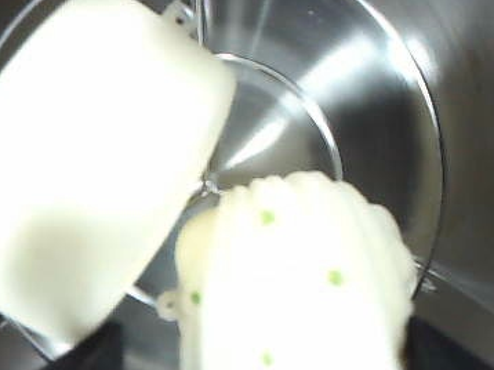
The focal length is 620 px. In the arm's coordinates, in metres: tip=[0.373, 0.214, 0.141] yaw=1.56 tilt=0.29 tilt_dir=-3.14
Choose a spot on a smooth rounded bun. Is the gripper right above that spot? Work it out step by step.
Smooth rounded bun: pixel (73, 207)
Spot straight below the gripper: (268, 341)
Error right in the picture ≈ -0.033 m
Error up in the picture ≈ 0.029 m
Picture right, in the arm's axes = (cos(yaw), sin(yaw)) = (cos(1.56), sin(1.56)) = (0.011, 1.000)
Picture up, in the arm's axes = (-sin(yaw), cos(yaw)) = (-1.000, 0.011)
Move = error right × picture right + error up × picture up = -0.033 × (0.011, 1.000) + 0.029 × (-1.000, 0.011) = (-0.029, -0.033) m
New position = tip + move = (0.373, 0.214) + (-0.029, -0.033) = (0.344, 0.181) m
Length of the move = √((-0.029)² + (-0.033)²) = 0.044 m
Lined up (within 0.02 m)? 0.044 ≥ 0.02, so no
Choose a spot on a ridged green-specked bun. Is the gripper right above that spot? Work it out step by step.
Ridged green-specked bun: pixel (294, 316)
Spot straight below the gripper: (268, 341)
Error right in the picture ≈ 0.004 m
Error up in the picture ≈ 0.009 m
Picture right, in the arm's axes = (cos(yaw), sin(yaw)) = (cos(1.56), sin(1.56)) = (0.011, 1.000)
Picture up, in the arm's axes = (-sin(yaw), cos(yaw)) = (-1.000, 0.011)
Move = error right × picture right + error up × picture up = 0.004 × (0.011, 1.000) + 0.009 × (-1.000, 0.011) = (-0.009, 0.004) m
New position = tip + move = (0.373, 0.214) + (-0.009, 0.004) = (0.364, 0.218) m
Length of the move = √((-0.009)² + 0.004²) = 0.010 m
Lined up (within 0.02 m)? 0.010 < 0.02, so yes
